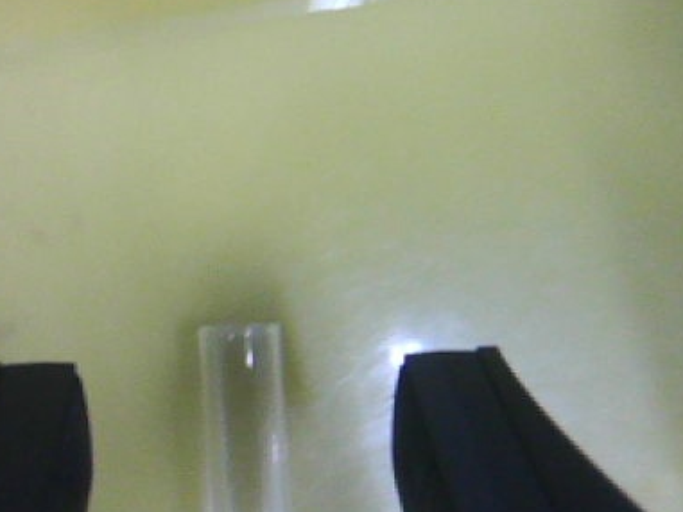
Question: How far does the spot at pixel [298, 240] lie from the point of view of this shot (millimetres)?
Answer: 194

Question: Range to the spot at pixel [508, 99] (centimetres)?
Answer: 20.5

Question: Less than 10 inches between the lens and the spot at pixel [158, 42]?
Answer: Yes

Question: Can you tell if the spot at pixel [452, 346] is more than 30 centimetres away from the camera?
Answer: No

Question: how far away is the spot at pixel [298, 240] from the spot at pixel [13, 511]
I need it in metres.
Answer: 0.119

